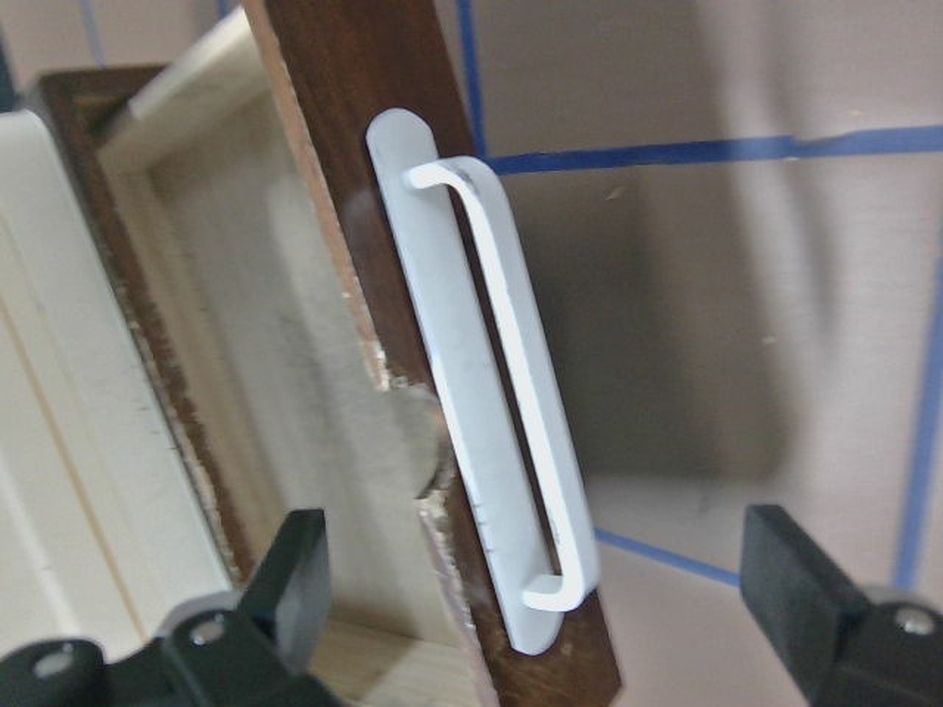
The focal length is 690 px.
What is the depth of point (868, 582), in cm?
34.3
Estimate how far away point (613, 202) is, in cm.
35.9
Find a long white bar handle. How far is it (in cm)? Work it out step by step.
Pixel: (410, 170)
Endpoints: (424, 122), (561, 611)
Size in pixels = sqrt((561 - 424)^2 + (611 - 122)^2) = 508 px
Real size: about 16.7 cm
Depth = focal length * real size / size in pixels = 690 * 16.7 / 508 = 22.7 cm
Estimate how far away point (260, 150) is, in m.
0.312
